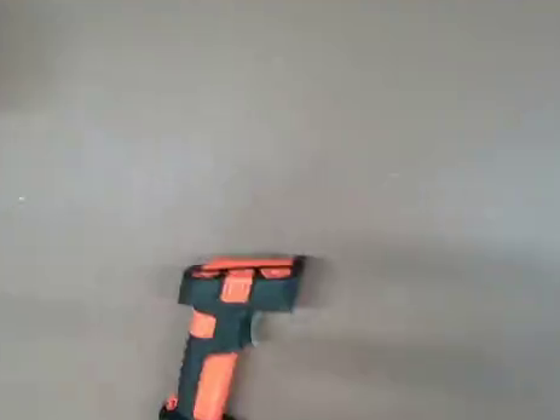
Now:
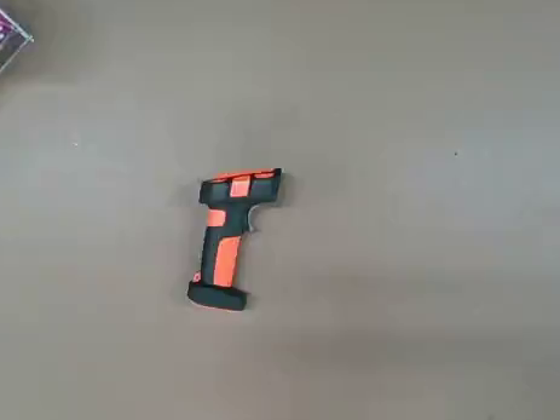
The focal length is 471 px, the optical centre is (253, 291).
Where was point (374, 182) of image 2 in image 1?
[447, 282]
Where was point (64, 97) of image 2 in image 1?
[10, 129]
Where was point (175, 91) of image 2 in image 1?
[163, 129]
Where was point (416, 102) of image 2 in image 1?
[527, 167]
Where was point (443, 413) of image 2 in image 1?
out of view
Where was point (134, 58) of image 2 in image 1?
[108, 79]
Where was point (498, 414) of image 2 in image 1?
out of view
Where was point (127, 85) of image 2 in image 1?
[96, 117]
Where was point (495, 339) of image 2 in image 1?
out of view
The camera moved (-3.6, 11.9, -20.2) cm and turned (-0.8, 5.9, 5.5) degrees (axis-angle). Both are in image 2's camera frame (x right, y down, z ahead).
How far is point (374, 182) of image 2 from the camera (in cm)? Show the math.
Same point in image 1: (447, 282)
Lens distortion: small
Without the rotation = (447, 282) rotated by (0.8, -5.9, -5.5) degrees = (391, 260)
Parallax in y = 260 - 182 = 78 px
Pixels from centre = 260 - 291 = -31 px
Depth = (focal length * move down - pixels from centre * move ahead) / parallax = (471 * 11.9 - (-31) * (-20.2)) / 78 = (5604.9 - 626.2) / 78 = 4978.7 / 78 = 63.8 cm
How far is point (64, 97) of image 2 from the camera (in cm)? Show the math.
Same point in image 1: (10, 129)
Lens distortion: small
Without the rotation = (10, 129) rotated by (0.8, -5.9, -5.5) degrees = (-73, 139)
Parallax in x = -73 - 64 = -137 px
Pixels from centre = -73 - 253 = -326 px
Depth = (focal length * move right - pixels from centre * move ahead) / parallax = (471 * (-3.6) - (-326) * (-20.2)) / (-137) = (-1695.6 - 6585.2) / (-137) = -8280.8 / (-137) = 60.4 cm
